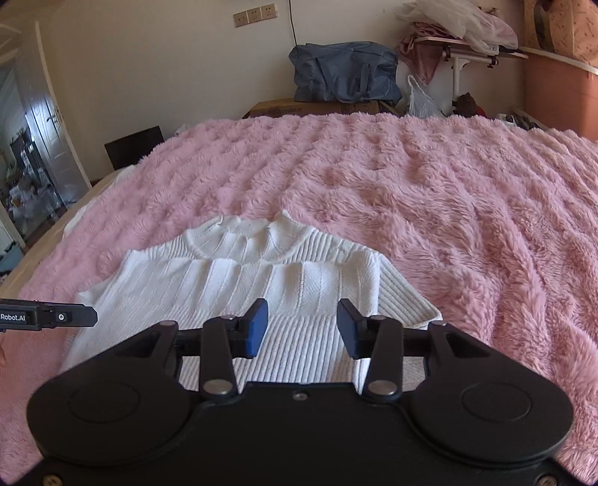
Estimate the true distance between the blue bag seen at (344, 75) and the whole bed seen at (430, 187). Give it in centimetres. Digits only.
107.4

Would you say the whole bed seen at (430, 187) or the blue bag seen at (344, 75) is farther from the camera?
blue bag

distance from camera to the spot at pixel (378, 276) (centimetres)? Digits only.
25.5

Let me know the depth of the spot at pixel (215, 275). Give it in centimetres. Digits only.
30.2

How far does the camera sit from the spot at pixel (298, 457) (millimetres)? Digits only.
38

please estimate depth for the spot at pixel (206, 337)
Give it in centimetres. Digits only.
8.0

